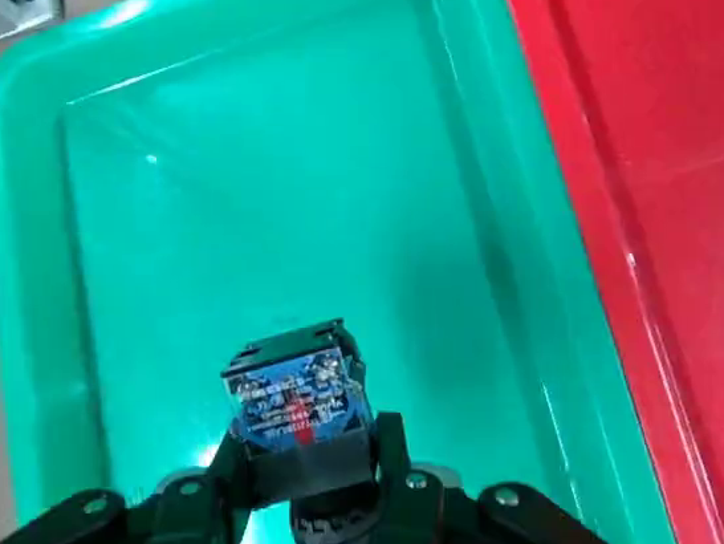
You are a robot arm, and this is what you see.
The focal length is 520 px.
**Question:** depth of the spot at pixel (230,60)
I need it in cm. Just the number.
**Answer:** 26.3

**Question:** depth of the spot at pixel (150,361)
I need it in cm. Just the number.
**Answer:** 25.5

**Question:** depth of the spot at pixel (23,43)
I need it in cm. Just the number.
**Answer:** 25.1

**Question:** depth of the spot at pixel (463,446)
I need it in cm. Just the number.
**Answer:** 22.6

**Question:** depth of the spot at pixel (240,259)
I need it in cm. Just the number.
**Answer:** 25.2

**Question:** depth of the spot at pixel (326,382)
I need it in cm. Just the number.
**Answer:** 13.0

